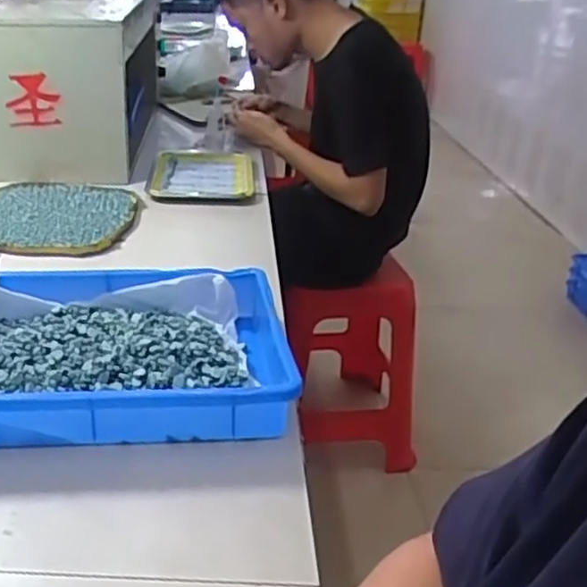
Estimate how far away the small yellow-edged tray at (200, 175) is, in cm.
125.4
